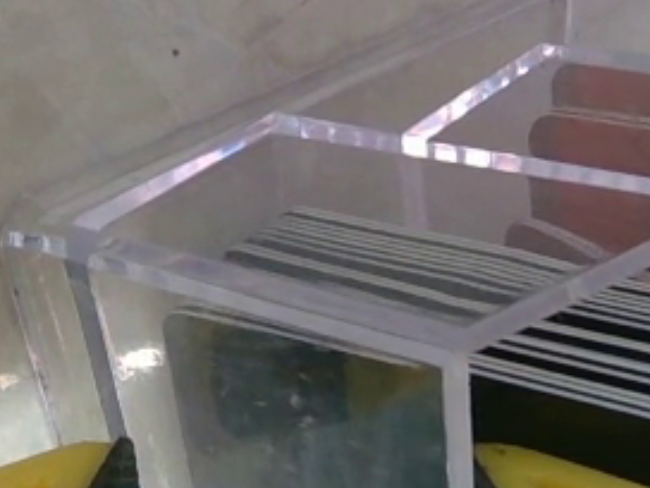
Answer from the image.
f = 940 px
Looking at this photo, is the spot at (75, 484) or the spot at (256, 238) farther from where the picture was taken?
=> The spot at (256, 238).
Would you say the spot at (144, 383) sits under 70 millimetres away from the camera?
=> No.
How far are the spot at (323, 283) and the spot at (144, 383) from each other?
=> 22 millimetres.
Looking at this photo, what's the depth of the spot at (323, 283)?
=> 96 millimetres.
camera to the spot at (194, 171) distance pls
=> 106 millimetres.
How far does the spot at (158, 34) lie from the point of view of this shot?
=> 99 millimetres.
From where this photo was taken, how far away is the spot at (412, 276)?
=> 96 millimetres.
